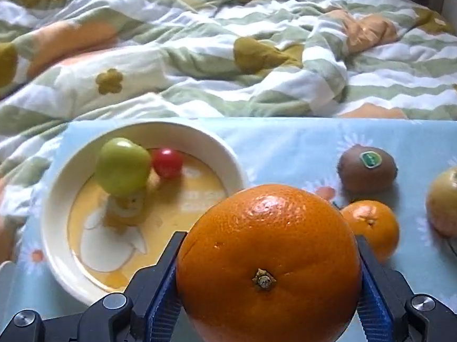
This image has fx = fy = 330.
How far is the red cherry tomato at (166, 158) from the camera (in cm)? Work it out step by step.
True size ≈ 3.1 cm
Endpoints: (166, 147), (168, 179)
Size in pixels = √((168 − 166)² + (179 − 147)²) = 32 px
Depth = focal length × true size ÷ size in pixels = 330 × 3.1 ÷ 32 = 32.0 cm
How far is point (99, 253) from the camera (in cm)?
25.7
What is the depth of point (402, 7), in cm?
106.5
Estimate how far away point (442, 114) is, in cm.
61.8
